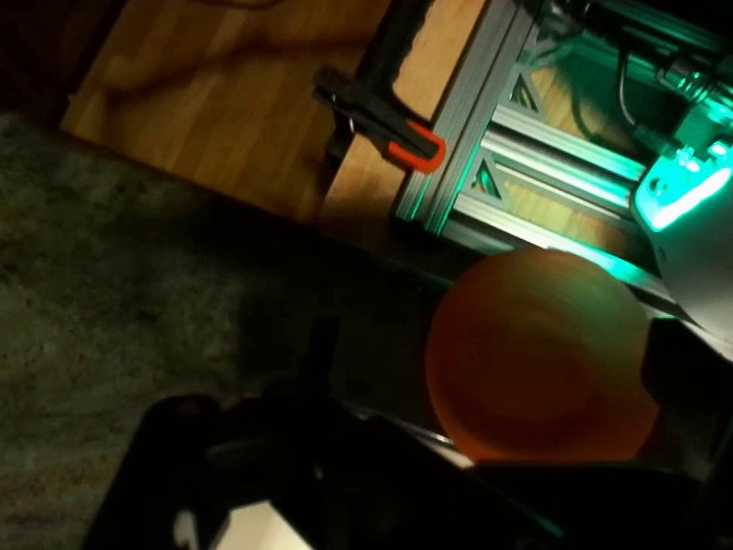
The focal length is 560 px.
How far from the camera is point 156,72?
1.464 m

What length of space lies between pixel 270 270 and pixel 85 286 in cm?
11.0

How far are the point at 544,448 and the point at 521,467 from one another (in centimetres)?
22.4

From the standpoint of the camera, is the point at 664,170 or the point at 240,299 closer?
the point at 240,299

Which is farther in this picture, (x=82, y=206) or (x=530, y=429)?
(x=82, y=206)

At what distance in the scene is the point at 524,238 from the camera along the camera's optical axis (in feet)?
1.346

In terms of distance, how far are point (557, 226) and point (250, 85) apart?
1.202m

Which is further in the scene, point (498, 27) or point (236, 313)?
point (498, 27)

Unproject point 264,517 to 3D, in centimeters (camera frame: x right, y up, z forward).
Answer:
(-5.9, -14.0, 32.6)

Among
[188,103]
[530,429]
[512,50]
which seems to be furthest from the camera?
[188,103]

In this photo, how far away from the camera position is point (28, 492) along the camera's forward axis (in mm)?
318

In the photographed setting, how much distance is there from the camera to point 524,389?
1.037 ft

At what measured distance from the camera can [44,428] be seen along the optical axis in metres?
0.325

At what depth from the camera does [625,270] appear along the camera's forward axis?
1.320 ft

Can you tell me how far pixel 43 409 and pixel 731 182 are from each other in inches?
16.82

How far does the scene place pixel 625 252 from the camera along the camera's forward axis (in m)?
0.425

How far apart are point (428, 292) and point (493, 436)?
9.2 cm

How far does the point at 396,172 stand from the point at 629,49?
196mm

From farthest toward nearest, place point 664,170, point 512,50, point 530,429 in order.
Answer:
point 512,50 > point 664,170 > point 530,429

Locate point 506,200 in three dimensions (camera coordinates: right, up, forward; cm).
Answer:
(10.6, 5.6, 41.8)

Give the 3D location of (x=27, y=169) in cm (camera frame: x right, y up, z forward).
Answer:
(-21.0, 6.5, 35.7)

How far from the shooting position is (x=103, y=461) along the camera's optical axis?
0.322 m

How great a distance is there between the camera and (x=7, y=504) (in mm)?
317
